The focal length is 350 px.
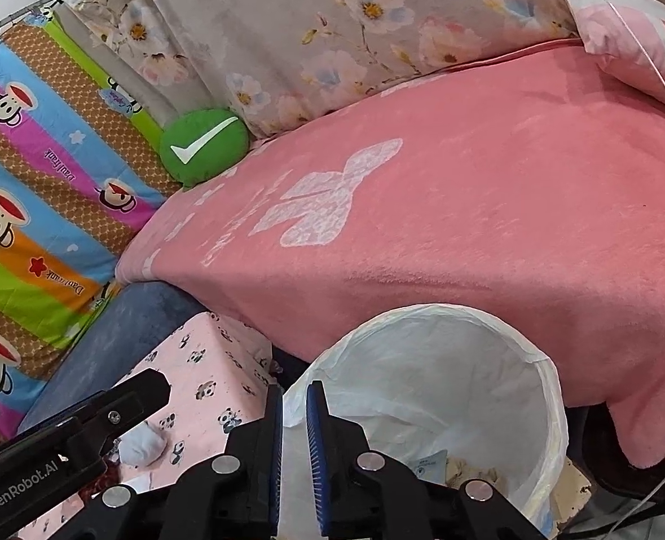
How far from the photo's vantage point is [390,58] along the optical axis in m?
0.797

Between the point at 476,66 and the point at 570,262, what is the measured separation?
667mm

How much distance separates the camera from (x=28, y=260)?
797mm

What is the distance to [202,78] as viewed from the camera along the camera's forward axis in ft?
3.528

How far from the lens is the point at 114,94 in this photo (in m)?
1.030

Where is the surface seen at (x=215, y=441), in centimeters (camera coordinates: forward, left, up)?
(32.8, 12.4, -18.3)

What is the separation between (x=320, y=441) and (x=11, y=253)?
3.902 ft

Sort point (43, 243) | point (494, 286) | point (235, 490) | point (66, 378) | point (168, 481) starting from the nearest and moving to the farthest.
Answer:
point (235, 490) → point (494, 286) → point (168, 481) → point (66, 378) → point (43, 243)

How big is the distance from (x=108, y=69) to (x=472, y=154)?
133.2cm

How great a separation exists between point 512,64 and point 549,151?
16.24 inches

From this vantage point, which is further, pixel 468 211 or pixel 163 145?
pixel 163 145

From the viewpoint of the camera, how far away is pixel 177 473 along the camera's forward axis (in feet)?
1.026

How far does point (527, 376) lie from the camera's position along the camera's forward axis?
235mm

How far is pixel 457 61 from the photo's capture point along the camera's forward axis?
723 mm

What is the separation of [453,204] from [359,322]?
0.598ft

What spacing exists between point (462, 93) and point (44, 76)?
1.334 meters

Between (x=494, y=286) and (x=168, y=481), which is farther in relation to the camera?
(x=168, y=481)

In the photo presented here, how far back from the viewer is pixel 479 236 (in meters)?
0.311

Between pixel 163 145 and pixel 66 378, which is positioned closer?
pixel 66 378

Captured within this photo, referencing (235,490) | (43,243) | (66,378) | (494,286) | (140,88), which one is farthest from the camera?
(140,88)

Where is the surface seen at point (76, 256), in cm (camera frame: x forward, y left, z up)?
(94.4, 84.3, 7.3)

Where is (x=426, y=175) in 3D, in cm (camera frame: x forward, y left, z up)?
(43.6, -12.4, 12.4)

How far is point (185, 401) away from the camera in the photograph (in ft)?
1.336
